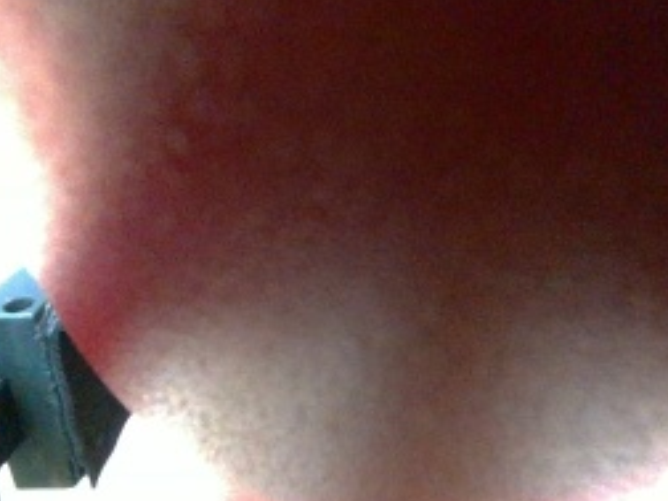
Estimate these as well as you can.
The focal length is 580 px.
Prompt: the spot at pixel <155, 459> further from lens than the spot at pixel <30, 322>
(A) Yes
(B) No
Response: A

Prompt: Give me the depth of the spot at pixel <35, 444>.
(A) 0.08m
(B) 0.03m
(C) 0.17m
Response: A

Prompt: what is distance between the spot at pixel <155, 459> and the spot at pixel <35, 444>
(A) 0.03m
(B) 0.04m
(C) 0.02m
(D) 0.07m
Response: B

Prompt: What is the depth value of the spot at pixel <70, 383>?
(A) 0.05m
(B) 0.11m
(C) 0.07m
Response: C

